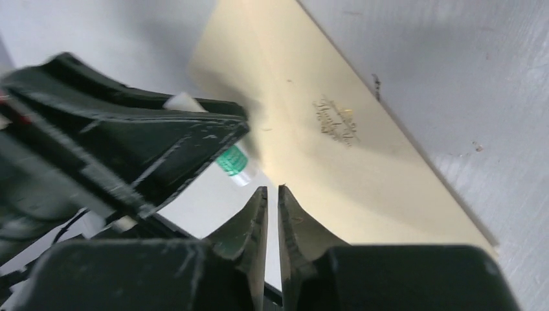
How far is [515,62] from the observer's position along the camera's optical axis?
11.1cm

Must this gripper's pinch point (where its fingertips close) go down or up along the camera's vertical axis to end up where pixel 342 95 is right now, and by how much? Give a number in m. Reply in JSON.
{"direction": "up", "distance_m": 0.053}

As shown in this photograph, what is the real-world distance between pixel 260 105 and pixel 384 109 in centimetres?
8.5

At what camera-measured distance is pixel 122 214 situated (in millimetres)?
163

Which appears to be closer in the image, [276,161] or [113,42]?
[276,161]

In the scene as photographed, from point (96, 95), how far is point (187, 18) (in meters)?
0.085

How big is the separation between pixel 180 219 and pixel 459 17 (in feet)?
1.125

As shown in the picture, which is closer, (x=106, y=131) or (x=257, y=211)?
(x=257, y=211)

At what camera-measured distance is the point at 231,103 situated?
19.4 cm

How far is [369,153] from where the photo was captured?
166 mm

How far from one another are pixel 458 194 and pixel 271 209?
0.141 metres

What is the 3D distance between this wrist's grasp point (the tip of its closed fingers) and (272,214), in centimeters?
10.0

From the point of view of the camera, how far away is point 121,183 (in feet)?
0.509

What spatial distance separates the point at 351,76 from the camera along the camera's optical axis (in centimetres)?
15.2

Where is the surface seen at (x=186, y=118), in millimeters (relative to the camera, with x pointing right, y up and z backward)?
(-51, 23, -161)

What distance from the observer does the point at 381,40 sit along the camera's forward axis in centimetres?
13.5

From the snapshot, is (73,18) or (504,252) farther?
(73,18)

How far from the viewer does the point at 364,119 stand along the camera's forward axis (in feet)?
0.519

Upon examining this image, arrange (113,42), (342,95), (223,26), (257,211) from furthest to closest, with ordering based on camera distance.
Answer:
(113,42) → (223,26) → (342,95) → (257,211)

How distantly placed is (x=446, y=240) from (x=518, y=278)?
0.122 ft

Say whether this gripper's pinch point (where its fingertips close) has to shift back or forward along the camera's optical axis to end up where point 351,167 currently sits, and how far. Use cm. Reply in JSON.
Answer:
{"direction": "forward", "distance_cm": 2.8}

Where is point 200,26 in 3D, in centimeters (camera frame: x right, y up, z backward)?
(-5.3, 9.3, -19.6)

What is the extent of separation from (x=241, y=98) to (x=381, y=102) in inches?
3.95

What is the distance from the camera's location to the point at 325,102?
0.168 m

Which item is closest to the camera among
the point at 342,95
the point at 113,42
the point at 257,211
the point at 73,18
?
the point at 257,211

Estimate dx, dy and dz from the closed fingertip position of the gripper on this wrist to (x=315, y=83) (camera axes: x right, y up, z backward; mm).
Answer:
(25, 62, -16)

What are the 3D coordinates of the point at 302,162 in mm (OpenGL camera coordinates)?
(20, -3, -199)
